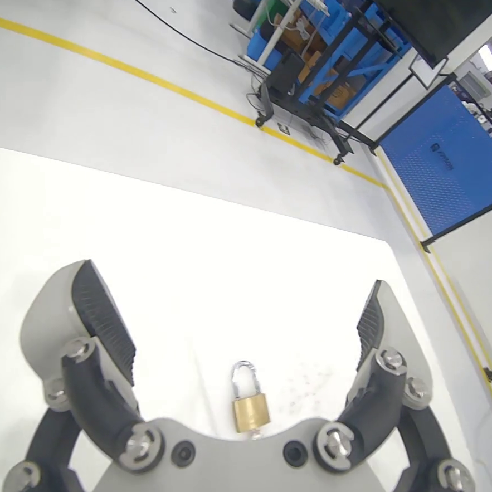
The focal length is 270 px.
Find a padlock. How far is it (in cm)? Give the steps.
Location: (252, 415)
Opposite edges: (234, 398), (262, 393)
Size in pixels = sqrt((262 - 234)^2 + (398 - 393)^2) = 28 px
Real size: about 3.3 cm
Depth = focal length * real size / size in pixels = 270 * 3.3 / 28 = 31.8 cm
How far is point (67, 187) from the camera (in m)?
0.305
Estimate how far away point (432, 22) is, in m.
1.787
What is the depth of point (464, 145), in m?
2.616
